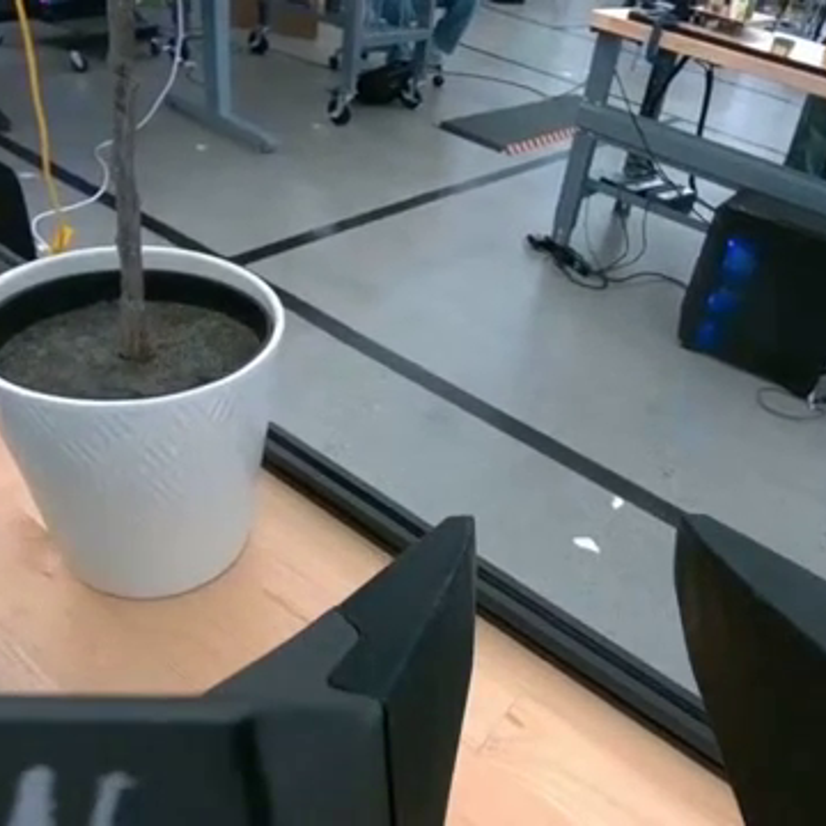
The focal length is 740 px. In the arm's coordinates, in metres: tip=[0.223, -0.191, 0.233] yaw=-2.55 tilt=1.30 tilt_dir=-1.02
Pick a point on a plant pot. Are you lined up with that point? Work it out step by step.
Plant pot: pixel (120, 414)
Going straight down, the gripper lands: below the picture
Offset right in the picture ≈ -0.139 m
Offset up in the picture ≈ 0.146 m
Picture right, in the arm's axes = (cos(yaw), sin(yaw)) = (cos(-2.55), sin(-2.55)) = (-0.830, -0.558)
Picture up, in the arm's axes = (-sin(yaw), cos(yaw)) = (0.558, -0.830)
Move = offset right × picture right + offset up × picture up = -0.139 × (-0.830, -0.558) + 0.146 × (0.558, -0.830) = (0.197, -0.044) m
Target = tip + move = (0.223, -0.191) + (0.197, -0.044) = (0.420, -0.235) m
Distance to move = √(0.197² + (-0.044)²) = 0.202 m
Lined up (within 0.02 m)? 0.202 ≥ 0.02, so no
